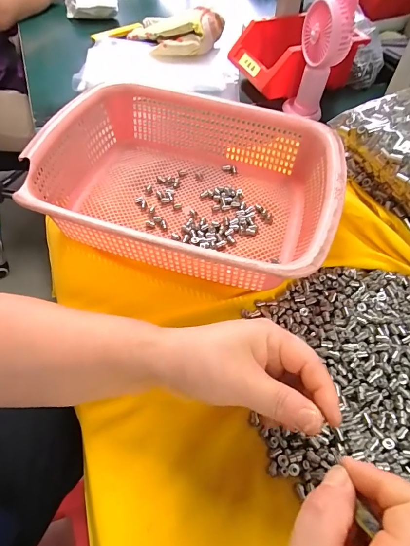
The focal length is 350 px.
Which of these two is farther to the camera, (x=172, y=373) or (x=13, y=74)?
(x=13, y=74)

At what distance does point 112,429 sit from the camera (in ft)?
0.875

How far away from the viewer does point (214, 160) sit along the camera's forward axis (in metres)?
0.443

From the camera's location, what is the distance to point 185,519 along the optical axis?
23.7 cm

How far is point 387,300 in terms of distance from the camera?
0.341 m

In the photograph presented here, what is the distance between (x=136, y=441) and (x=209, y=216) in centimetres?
23.9

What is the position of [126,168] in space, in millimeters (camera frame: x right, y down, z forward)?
(-97, -130, 434)

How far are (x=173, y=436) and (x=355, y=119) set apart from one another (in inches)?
14.71

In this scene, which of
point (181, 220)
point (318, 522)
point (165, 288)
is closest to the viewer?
point (318, 522)

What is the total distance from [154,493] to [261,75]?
1.824 feet

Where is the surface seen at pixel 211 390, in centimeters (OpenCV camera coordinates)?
(0.4, 7.3, 21.7)

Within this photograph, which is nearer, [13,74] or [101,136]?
[101,136]

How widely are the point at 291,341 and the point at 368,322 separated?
133 millimetres

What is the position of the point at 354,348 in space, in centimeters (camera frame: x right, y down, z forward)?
(13.0, 6.6, 30.5)

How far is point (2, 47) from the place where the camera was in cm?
88.5

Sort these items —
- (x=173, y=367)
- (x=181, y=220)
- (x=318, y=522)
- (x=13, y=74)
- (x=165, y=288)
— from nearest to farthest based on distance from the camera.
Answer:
1. (x=318, y=522)
2. (x=173, y=367)
3. (x=165, y=288)
4. (x=181, y=220)
5. (x=13, y=74)

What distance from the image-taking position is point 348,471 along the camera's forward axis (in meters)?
0.178

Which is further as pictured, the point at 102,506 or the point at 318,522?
the point at 102,506

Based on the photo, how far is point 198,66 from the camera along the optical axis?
2.025 ft

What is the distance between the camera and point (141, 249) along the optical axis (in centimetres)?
32.2

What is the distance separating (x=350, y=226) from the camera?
391 mm

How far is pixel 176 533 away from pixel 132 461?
54 mm

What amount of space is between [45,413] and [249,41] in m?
0.630
